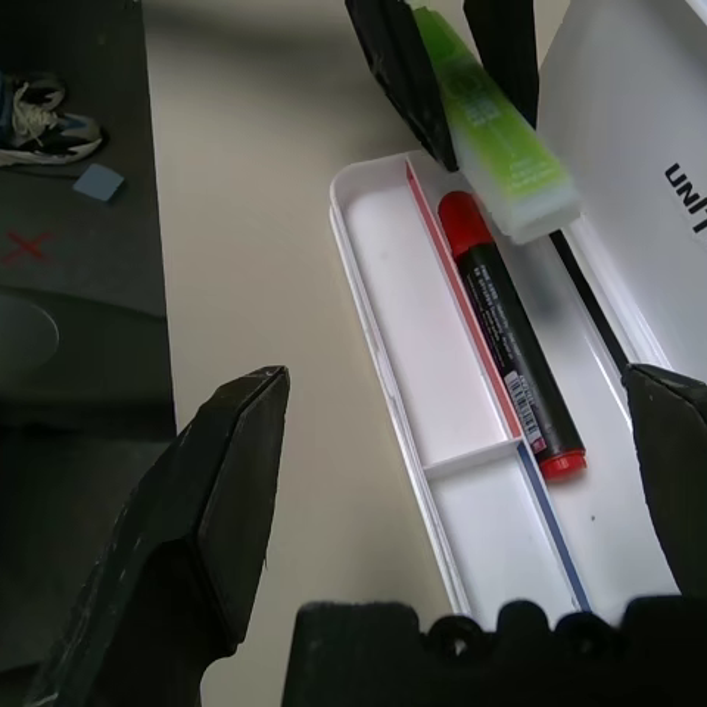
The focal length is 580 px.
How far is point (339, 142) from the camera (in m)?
0.272
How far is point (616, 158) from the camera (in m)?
0.209
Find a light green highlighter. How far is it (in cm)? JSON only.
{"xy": [517, 177], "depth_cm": 17.4}
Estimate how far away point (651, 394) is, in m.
0.108
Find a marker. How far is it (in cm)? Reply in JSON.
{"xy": [544, 416], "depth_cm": 19.3}
